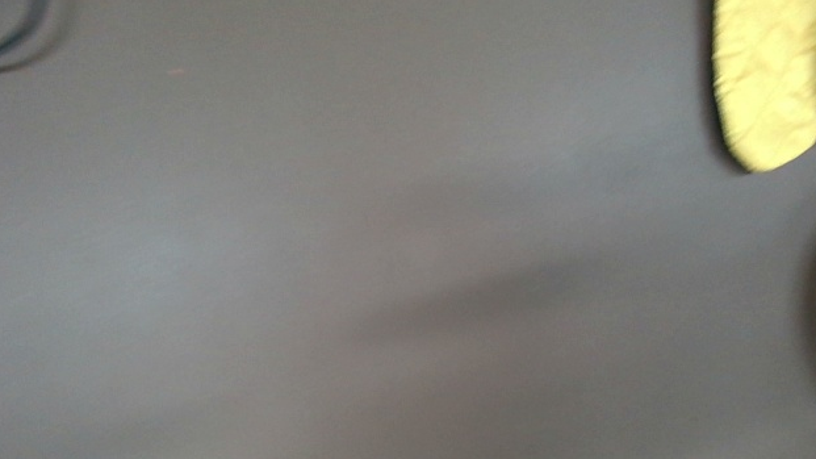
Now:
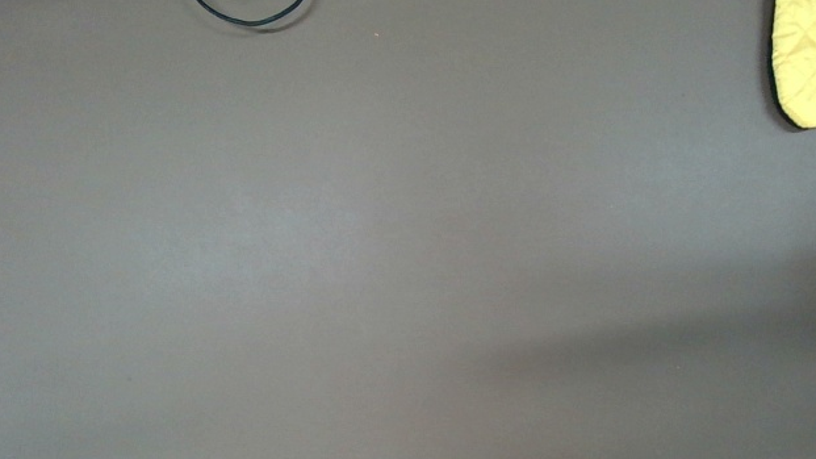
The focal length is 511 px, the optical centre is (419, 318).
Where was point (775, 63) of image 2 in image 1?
[720, 92]
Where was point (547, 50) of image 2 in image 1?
[430, 84]
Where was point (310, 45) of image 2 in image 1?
[68, 93]
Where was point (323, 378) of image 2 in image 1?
out of view
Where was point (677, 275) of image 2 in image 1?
[622, 365]
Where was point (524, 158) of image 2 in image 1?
[415, 237]
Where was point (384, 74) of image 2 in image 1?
[195, 132]
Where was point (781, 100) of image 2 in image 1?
[727, 140]
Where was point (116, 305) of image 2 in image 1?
out of view
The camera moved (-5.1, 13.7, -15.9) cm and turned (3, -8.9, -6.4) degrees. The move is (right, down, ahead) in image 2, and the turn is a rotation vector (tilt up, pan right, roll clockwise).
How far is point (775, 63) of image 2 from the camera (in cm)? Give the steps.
Same point in image 1: (720, 92)
Lens distortion: small
Without the rotation = (720, 92) rotated by (-3, 8.9, 6.4) degrees = (856, 142)
Disparity in x = 856 - 775 = 81 px
Pixels from centre = 856 - 419 = 437 px
Depth = (focal length × move right - pixels from centre × move ahead) / disparity = (511 × (-5.1) - 437 × (-15.9)) / 81 = (-2606.1 - (-6948.3)) / 81 = 4342.2 / 81 = 53.6 cm
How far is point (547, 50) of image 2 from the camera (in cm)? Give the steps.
Same point in image 1: (430, 84)
Lens distortion: small
Without the rotation = (430, 84) rotated by (-3, 8.9, 6.4) degrees = (534, 119)
Disparity in y = 119 - 50 = 69 px
Pixels from centre = 119 - 318 = -199 px
Depth = (focal length × move down - pixels from centre × move ahead) / disparity = (511 × 13.7 - (-199) × (-15.9)) / 69 = (7000.7 - 3164.1) / 69 = 3836.6 / 69 = 55.6 cm
